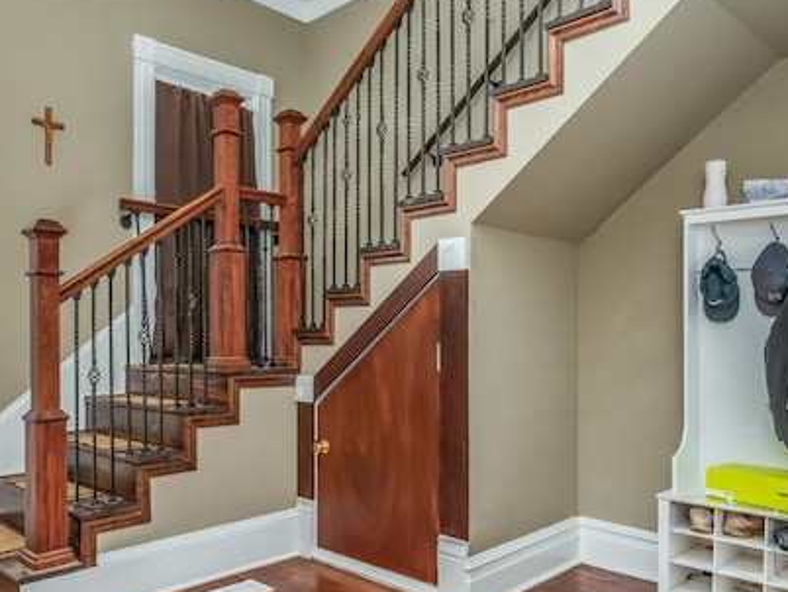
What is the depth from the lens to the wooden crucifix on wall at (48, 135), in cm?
385.9
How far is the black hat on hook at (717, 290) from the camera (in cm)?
302.0
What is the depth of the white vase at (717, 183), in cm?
301.0
